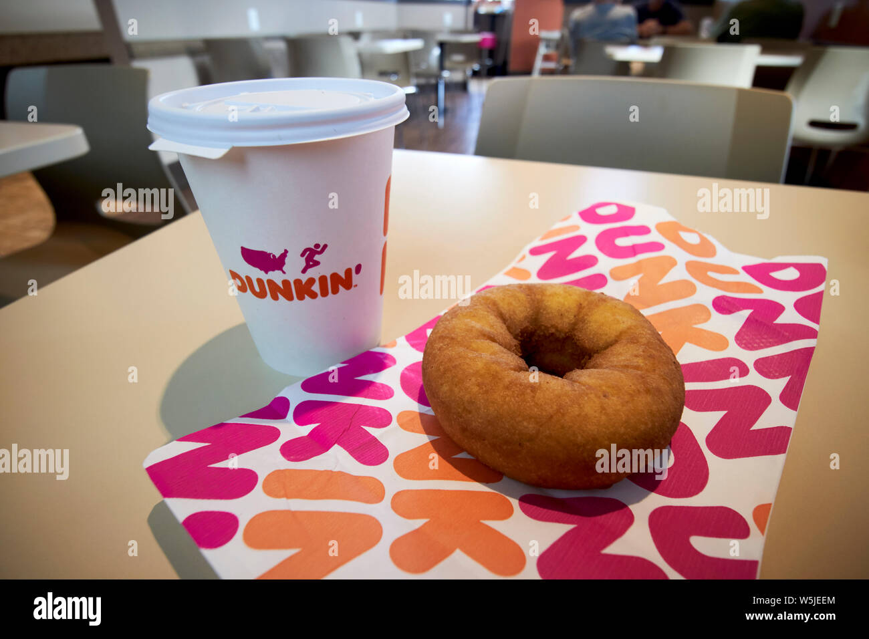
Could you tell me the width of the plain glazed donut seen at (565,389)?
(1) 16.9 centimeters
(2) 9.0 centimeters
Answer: 2
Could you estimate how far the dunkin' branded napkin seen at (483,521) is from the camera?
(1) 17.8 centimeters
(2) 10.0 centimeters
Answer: 1
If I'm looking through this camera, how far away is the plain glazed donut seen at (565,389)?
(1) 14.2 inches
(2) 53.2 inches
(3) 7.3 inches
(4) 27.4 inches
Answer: 3
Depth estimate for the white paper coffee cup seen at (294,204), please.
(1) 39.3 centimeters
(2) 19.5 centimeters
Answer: 2
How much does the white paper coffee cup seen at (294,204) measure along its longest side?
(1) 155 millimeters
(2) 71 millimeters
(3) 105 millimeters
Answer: 3
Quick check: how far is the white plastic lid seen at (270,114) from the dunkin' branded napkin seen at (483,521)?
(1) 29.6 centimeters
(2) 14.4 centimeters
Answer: 2
